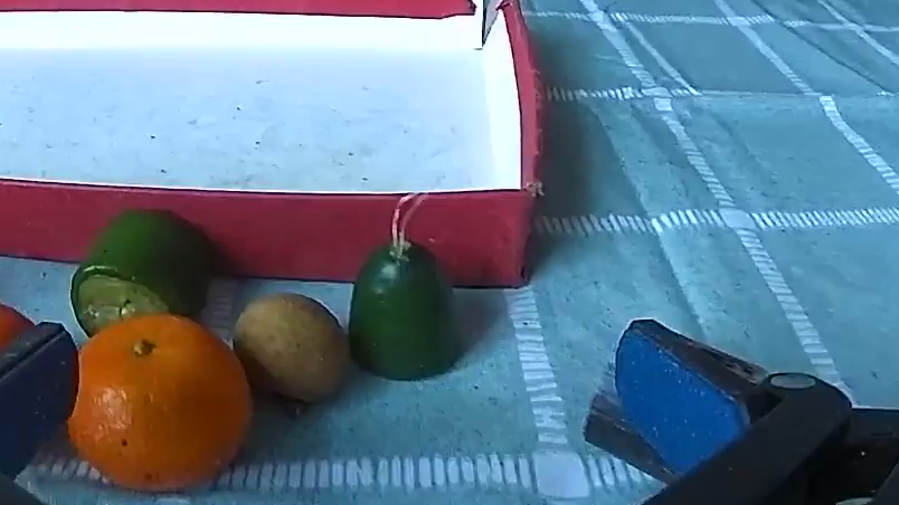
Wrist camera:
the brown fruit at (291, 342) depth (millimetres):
199
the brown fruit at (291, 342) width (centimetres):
3.0
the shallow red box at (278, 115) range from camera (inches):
13.7
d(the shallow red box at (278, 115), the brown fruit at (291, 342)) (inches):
6.3
